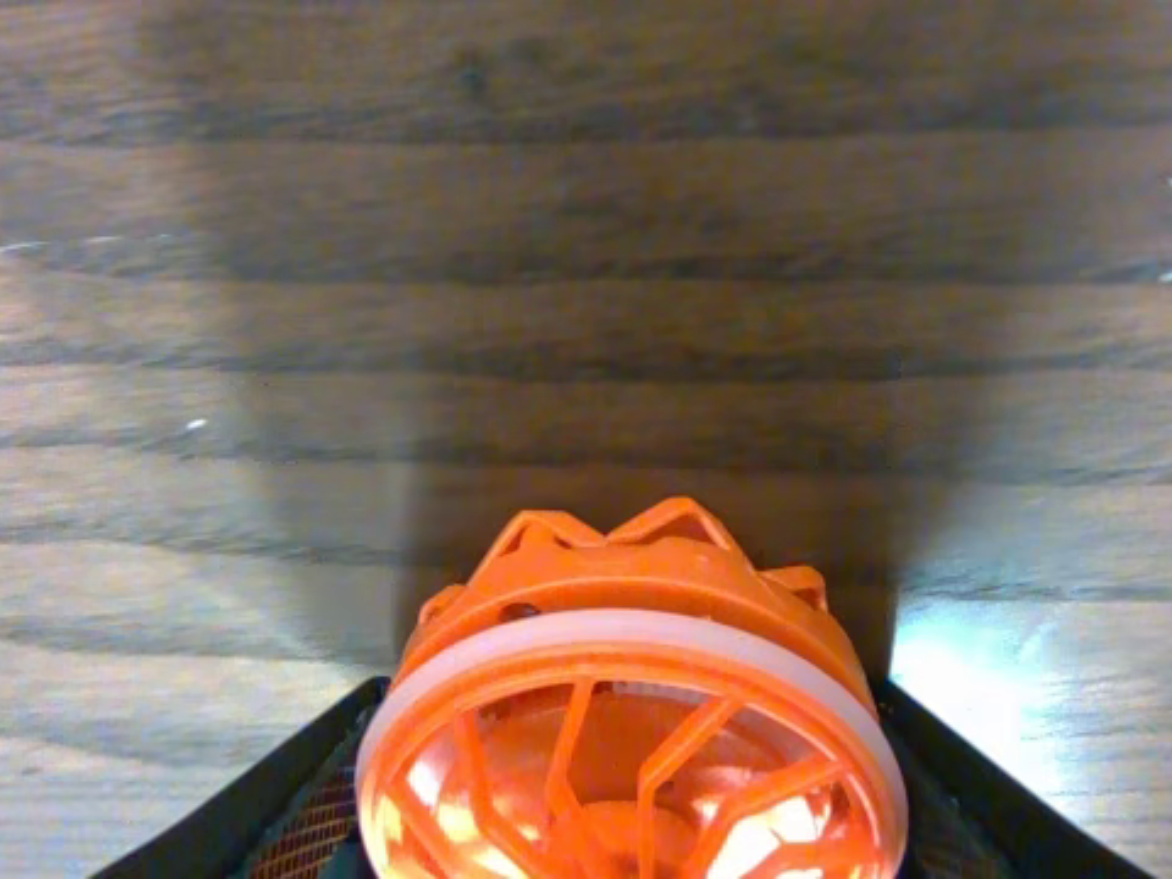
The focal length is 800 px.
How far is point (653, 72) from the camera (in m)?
0.065
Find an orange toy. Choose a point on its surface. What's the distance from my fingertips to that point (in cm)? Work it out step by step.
Where the fingertips would meet: at (608, 721), depth ≈ 9.5 cm
Orange toy: at (623, 731), depth ≈ 7.1 cm
Forward = object depth - fingertip depth = 7.1 - 9.5 = -2.4 cm
Right of the fingertips ≈ 0.2 cm
Down from the fingertips ≈ -0.8 cm
Straight-line distance = √(forward² + right² + down²) = √((-2.4)² + 0.2² + (-0.8)²) = 2.5 cm
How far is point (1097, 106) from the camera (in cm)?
6.5
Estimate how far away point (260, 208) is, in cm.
7.3
